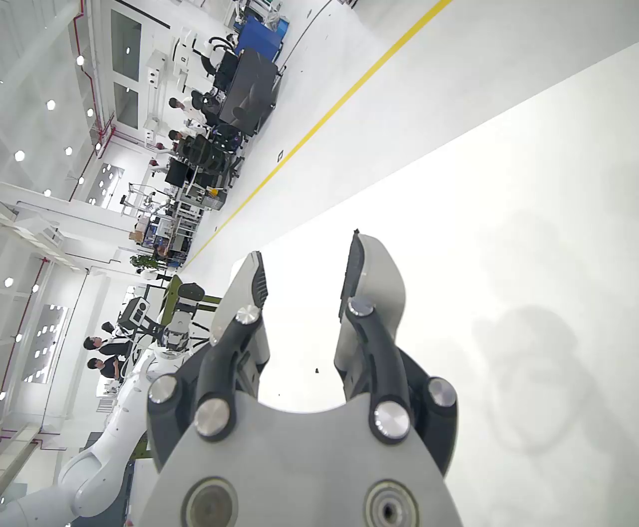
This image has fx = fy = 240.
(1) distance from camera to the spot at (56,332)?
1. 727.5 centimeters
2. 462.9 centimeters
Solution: 2. 462.9 centimeters
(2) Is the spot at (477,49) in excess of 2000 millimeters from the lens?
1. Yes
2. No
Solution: 2. No
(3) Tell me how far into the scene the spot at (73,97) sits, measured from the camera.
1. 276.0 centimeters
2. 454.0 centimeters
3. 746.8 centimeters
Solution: 2. 454.0 centimeters
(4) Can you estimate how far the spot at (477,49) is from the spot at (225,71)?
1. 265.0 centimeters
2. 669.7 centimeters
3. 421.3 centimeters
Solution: 1. 265.0 centimeters
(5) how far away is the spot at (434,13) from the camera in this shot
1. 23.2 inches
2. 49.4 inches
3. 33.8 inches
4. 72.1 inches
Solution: 2. 49.4 inches
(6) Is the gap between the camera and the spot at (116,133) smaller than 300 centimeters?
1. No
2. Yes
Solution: 1. No
